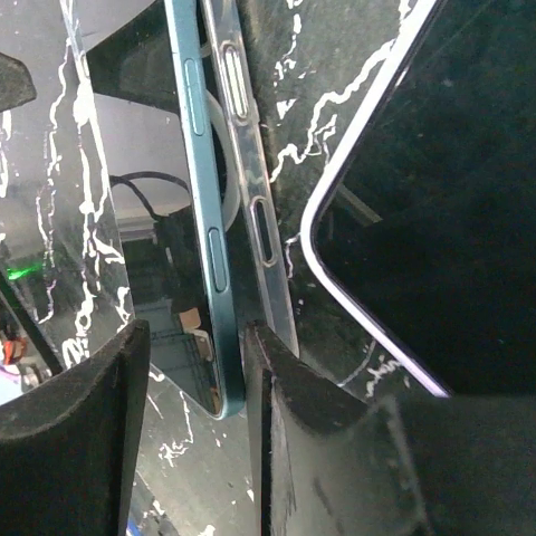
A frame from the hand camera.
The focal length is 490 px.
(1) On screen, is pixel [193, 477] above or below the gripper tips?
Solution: Below.
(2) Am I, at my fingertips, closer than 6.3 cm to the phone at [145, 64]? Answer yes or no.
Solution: No.
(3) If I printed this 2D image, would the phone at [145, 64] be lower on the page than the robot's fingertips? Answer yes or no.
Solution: No.
